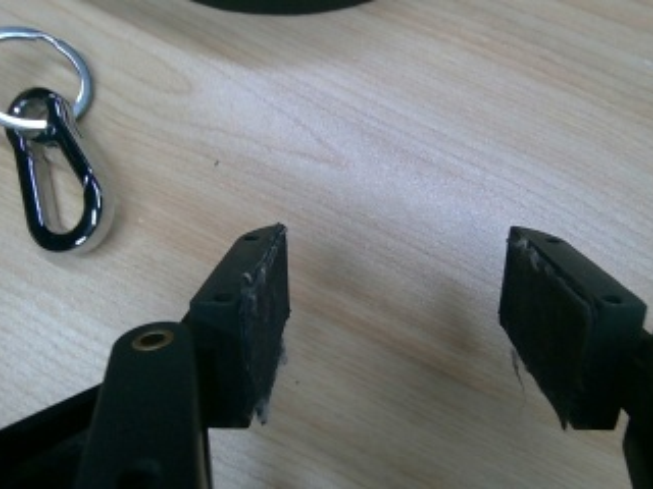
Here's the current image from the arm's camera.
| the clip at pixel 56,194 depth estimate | 0.127 metres |
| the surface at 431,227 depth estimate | 0.121 metres |
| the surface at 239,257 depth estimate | 0.083 metres |
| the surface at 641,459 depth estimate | 0.061 metres |
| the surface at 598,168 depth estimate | 0.124 metres |
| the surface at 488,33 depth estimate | 0.135 metres |
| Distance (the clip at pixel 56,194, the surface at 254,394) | 0.092 metres |
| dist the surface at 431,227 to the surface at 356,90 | 0.047 metres |
